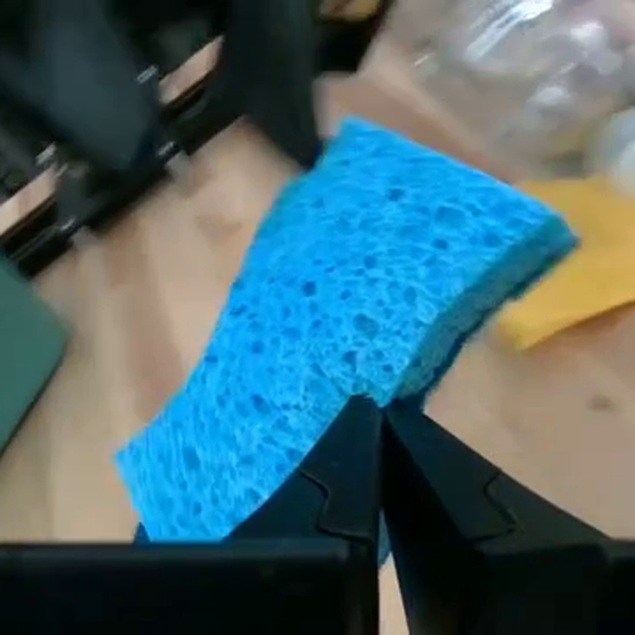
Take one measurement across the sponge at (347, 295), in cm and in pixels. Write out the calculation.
Physical span ≈ 10.1 cm
Endpoints: (138, 507), (472, 170)
Apparent span = √((472 − 138)² + (507 − 170)²) = 474 px
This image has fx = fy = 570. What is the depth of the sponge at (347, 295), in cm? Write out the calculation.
Distance from the camera = focal length × physical span / apparent span = 570 × 10.1 / 474 = 12.1 cm
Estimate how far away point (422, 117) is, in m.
0.385
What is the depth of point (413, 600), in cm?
7.9
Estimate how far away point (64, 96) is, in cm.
12.3
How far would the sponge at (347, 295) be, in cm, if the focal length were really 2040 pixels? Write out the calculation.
Distance from the camera = focal length × physical span / apparent span = 2040 × 10.1 / 474 = 43.5 cm
